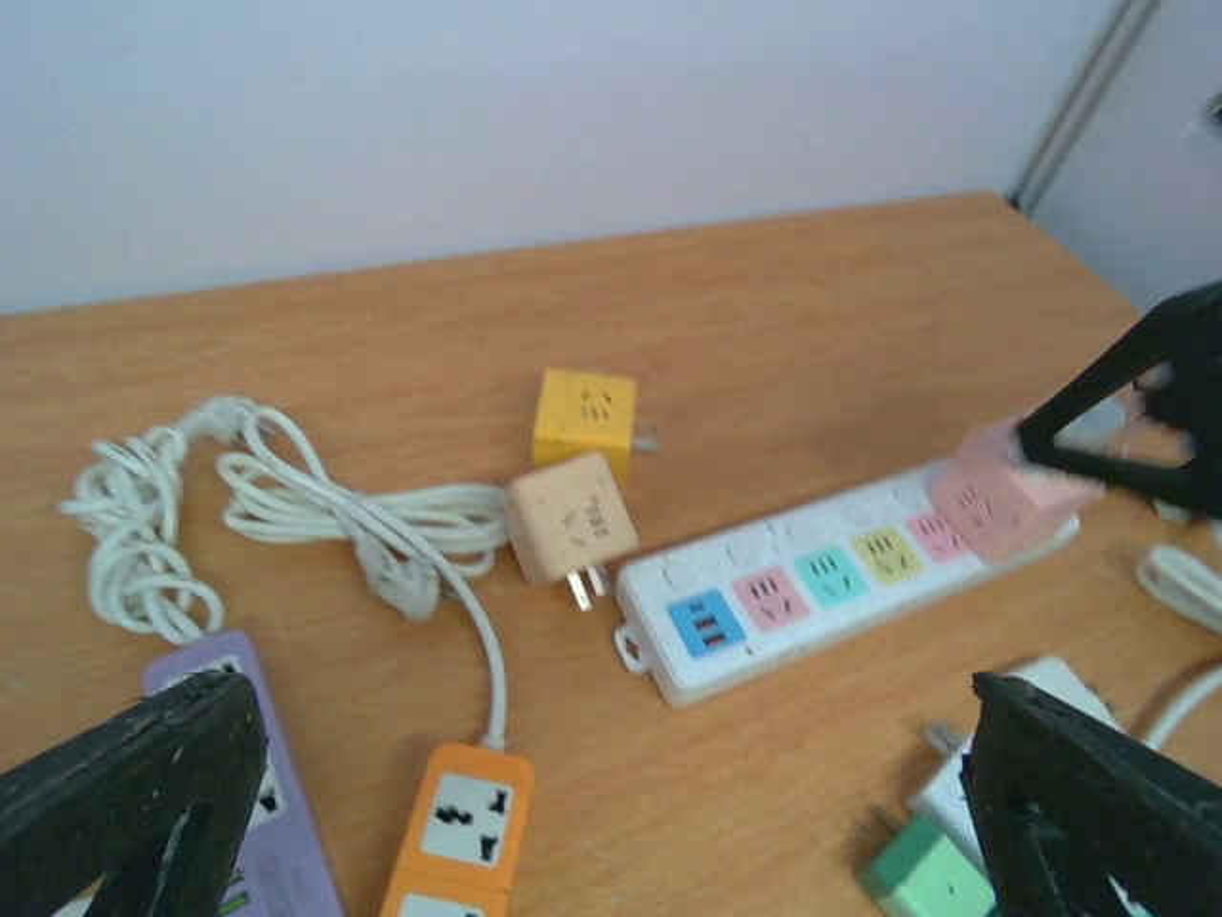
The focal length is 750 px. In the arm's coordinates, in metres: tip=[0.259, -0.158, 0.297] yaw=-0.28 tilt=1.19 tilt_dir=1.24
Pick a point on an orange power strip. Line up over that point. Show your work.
Orange power strip: pixel (461, 841)
Where the gripper would land: below the image
Gap right in the image ≈ -0.032 m
Gap up in the image ≈ 0.051 m
Image right, in the arm's axes = (cos(yaw), sin(yaw)) = (cos(-0.28), sin(-0.28)) = (0.961, -0.276)
Image up, in the arm's axes = (-sin(yaw), cos(yaw)) = (0.276, 0.961)
Move = gap right × image right + gap up × image up = -0.032 × (0.961, -0.276) + 0.051 × (0.276, 0.961) = (-0.017, 0.058) m
Target = tip + move = (0.259, -0.158) + (-0.017, 0.058) = (0.242, -0.100) m
Distance to move = √((-0.017)² + 0.058²) = 0.060 m
Lined up before moving (within 0.02 m)? 0.060 ≥ 0.02, so no
